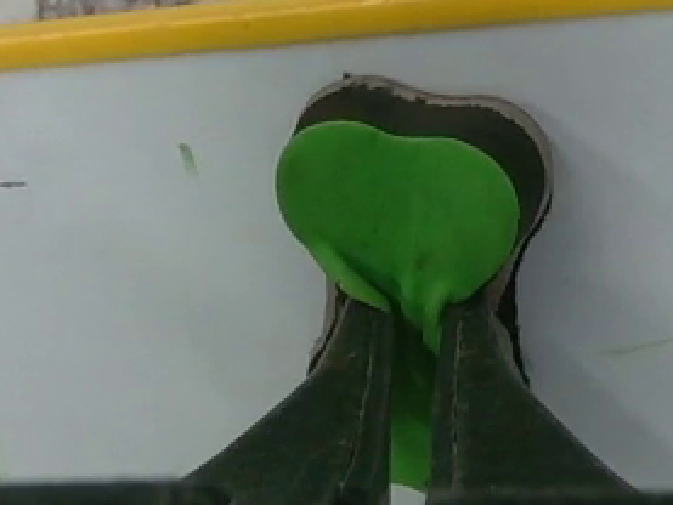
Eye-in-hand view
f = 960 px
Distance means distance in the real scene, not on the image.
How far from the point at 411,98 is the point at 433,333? ~33 millimeters.
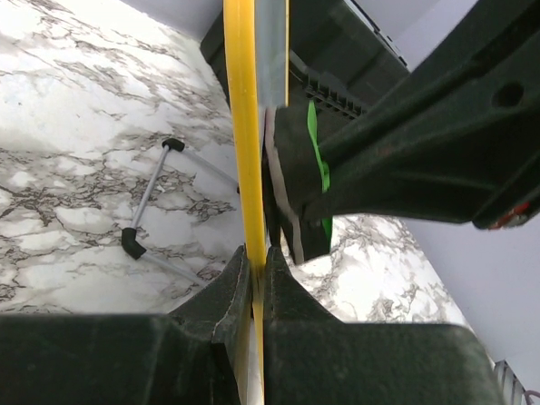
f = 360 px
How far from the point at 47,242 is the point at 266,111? ~186 millimeters.
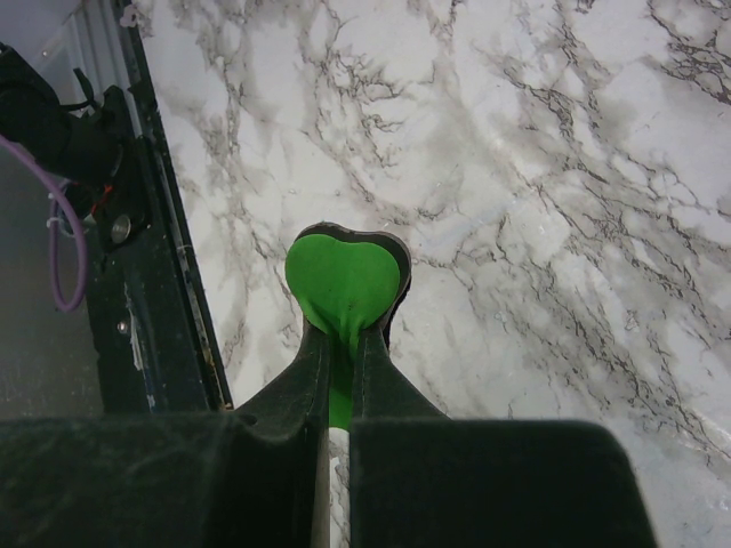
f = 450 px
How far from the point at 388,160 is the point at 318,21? ~161 millimeters.
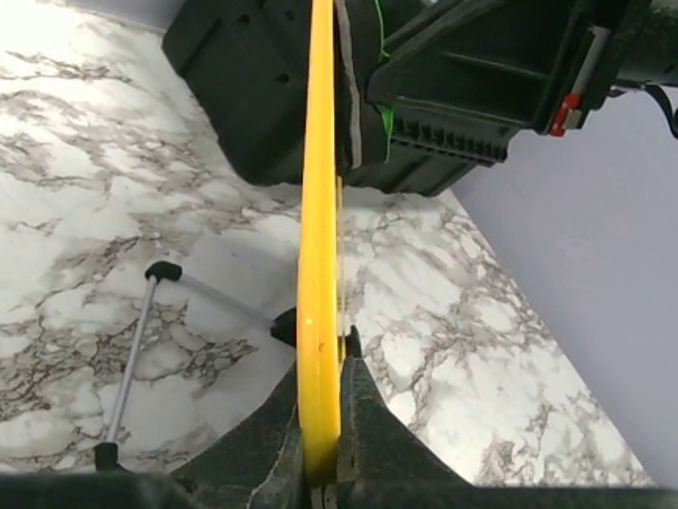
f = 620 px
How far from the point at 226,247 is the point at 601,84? ~291 millimeters.
